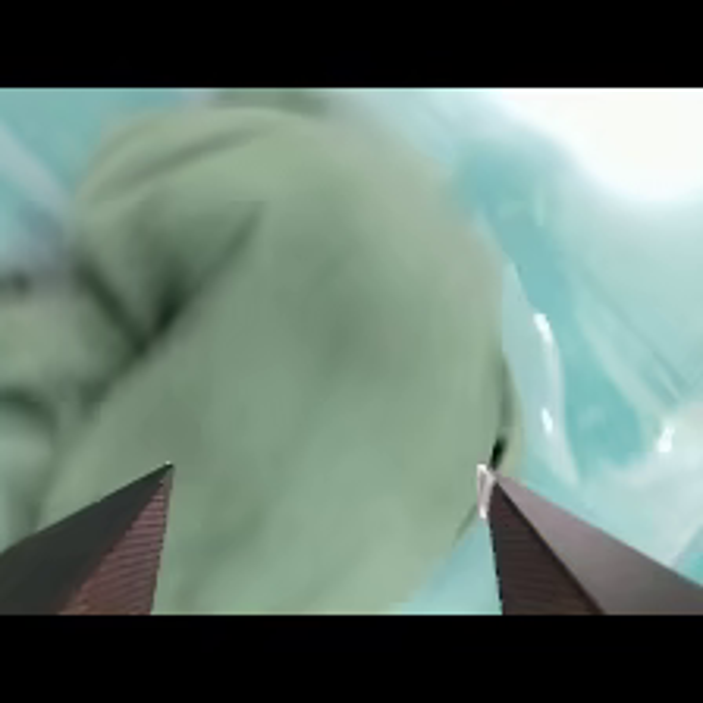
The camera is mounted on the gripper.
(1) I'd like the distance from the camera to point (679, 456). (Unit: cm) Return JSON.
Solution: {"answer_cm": 43.8}
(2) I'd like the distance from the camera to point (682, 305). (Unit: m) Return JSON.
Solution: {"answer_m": 0.434}
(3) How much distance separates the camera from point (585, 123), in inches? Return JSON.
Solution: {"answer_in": 16.4}
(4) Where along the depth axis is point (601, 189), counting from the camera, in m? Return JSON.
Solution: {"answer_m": 0.419}
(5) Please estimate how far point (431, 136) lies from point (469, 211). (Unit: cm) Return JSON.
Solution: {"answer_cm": 4.4}
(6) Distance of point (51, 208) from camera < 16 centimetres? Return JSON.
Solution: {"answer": false}
